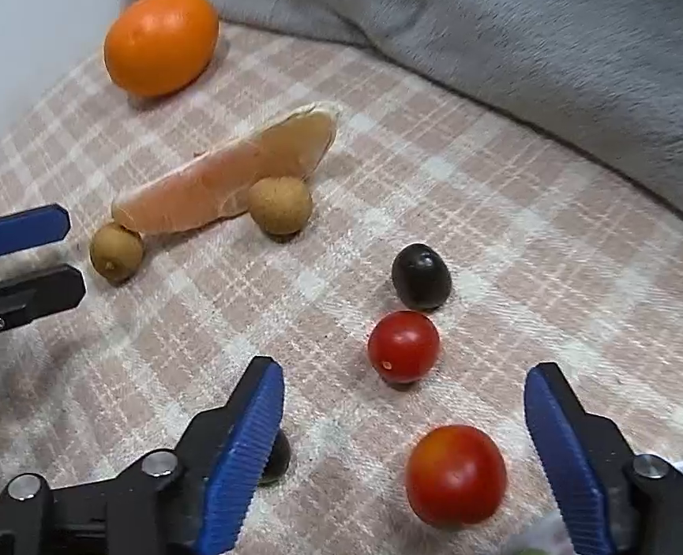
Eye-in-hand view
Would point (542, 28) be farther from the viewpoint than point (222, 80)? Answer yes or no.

No

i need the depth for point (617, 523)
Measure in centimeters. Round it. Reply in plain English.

The photo places point (617, 523) at a depth of 6 cm.

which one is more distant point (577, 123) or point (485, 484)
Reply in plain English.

Seen from the camera, of point (577, 123) and point (485, 484) the further one is point (577, 123).

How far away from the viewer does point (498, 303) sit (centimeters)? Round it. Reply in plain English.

Seen from the camera, point (498, 303) lies at a depth of 17 cm.

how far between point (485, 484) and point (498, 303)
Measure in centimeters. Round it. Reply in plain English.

The direct distance between point (485, 484) and point (498, 303) works out to 7 cm.

